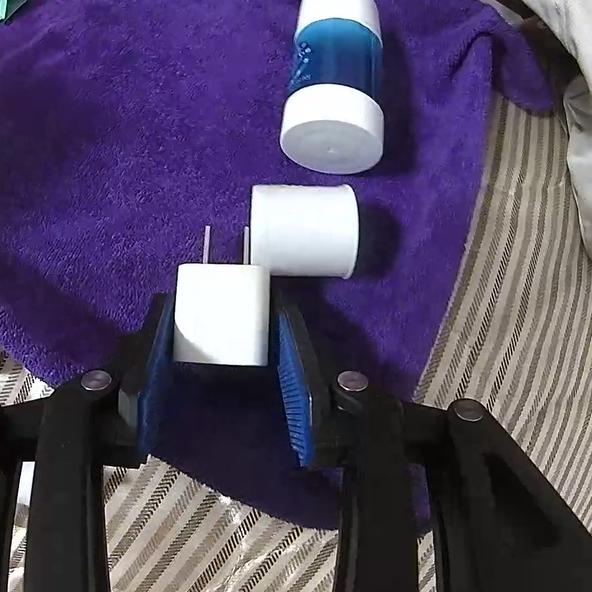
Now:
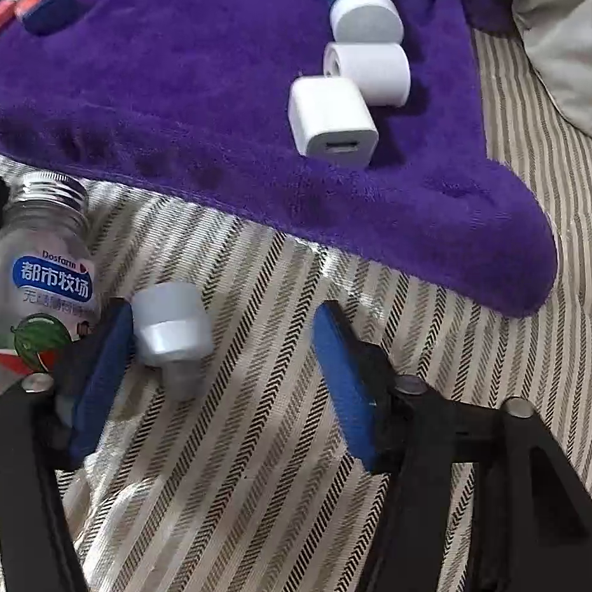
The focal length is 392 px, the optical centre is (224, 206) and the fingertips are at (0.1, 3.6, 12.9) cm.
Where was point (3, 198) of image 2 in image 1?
out of view
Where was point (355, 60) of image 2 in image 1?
[274, 226]
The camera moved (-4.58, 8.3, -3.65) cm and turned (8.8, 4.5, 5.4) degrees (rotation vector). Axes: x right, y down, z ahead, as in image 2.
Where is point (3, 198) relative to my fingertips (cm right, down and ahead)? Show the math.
Match in image 1: out of view, so can't triangulate
Depth by eye ≈ 15.0 cm
Right of the camera ≈ -9.6 cm
Down from the camera ≈ -0.4 cm
Offset = (right, down, depth) - fingertips = (-9.6, -0.4, 15.0) - (0.1, 3.6, 12.9) = (-9.7, -4.0, 2.1) cm
Between the fingers? no
